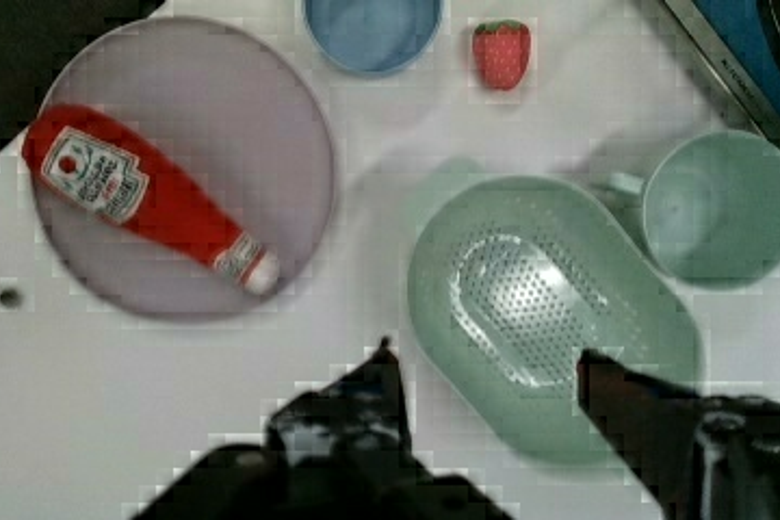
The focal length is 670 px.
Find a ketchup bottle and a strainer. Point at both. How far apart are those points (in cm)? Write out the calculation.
Ketchup bottle: pixel (146, 196), depth ≈ 50.5 cm
Strainer: pixel (547, 315), depth ≈ 54.0 cm
Offset in the image plane ≈ 32.5 cm
Depth offset = 54.0 − 50.5 = 3.5 cm
Total distance = √(offset in the image plane² + depth offset²) = √(32.5² + 3.5²) = 32.7 cm
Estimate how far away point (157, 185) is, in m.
0.51
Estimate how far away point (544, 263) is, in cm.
53.9
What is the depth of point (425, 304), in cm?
52.7
